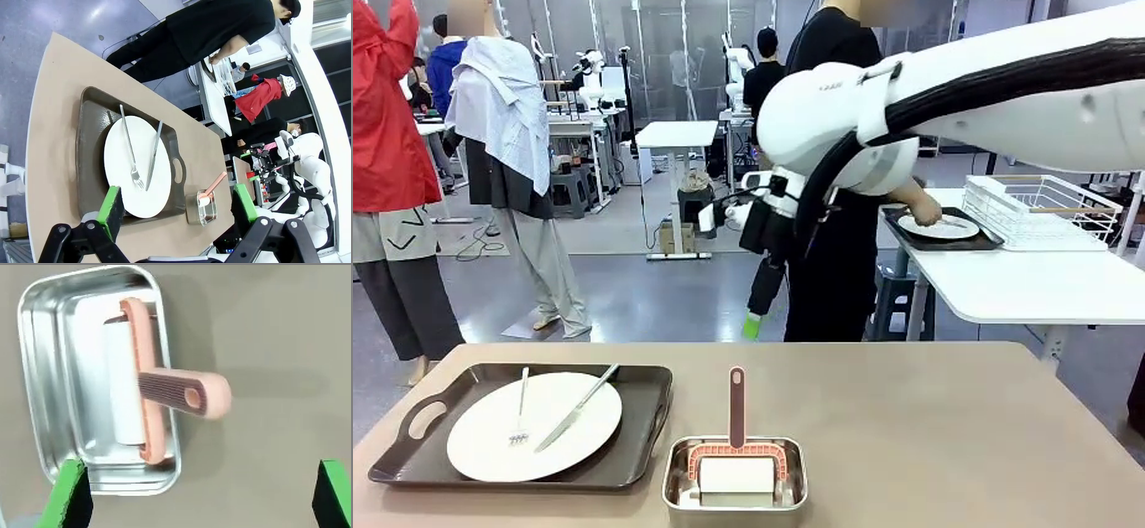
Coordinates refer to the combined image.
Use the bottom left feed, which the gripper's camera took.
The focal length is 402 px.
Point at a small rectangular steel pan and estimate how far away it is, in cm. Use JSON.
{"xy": [50, 371], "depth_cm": 35.2}
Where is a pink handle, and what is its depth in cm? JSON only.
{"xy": [183, 391], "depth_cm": 23.3}
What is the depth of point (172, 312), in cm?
35.1
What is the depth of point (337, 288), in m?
0.328
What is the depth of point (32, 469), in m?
0.391
